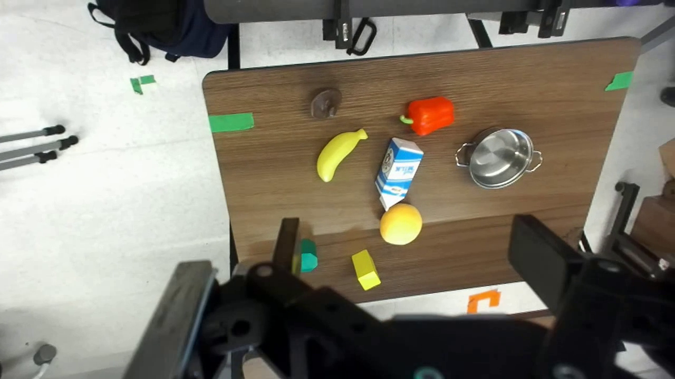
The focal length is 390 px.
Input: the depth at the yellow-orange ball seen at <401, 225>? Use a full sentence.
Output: The distance from the camera to the yellow-orange ball seen at <401, 225> is 64.2 centimetres.
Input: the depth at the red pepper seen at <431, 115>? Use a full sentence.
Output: The distance from the camera to the red pepper seen at <431, 115> is 54.5 centimetres.
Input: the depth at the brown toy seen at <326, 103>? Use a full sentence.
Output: The distance from the camera to the brown toy seen at <326, 103> is 54.2 centimetres.
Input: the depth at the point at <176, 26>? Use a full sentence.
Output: The distance from the camera to the point at <176, 26> is 88.3 centimetres.
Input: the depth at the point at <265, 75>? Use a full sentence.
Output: The distance from the camera to the point at <265, 75> is 53.2 centimetres.
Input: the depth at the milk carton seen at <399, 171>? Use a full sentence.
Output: The distance from the camera to the milk carton seen at <399, 171> is 58.7 centimetres.
